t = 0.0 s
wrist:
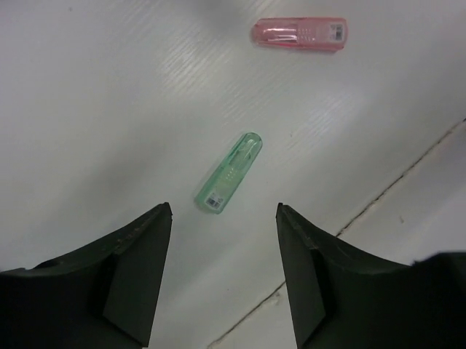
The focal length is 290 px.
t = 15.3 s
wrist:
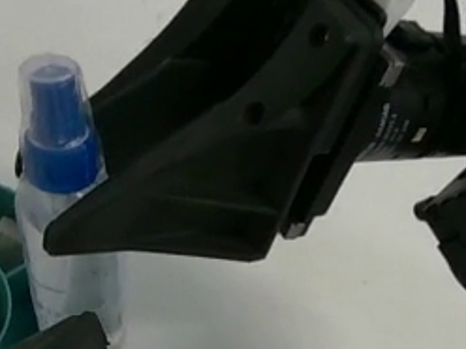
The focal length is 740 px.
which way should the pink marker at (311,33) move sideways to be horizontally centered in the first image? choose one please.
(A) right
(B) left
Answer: (B)
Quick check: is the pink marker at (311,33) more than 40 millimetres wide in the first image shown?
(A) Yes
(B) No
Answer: (B)
